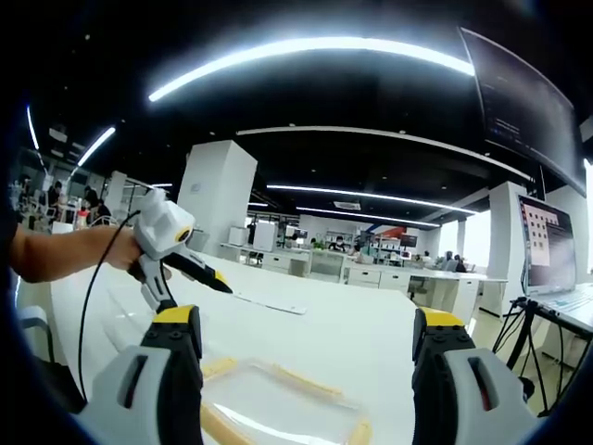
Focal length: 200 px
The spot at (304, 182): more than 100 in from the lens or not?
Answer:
Yes.
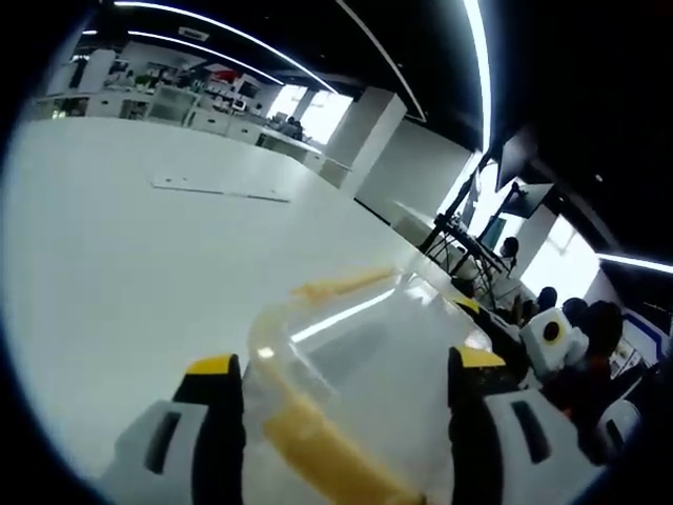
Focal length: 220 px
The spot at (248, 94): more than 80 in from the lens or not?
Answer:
Yes.
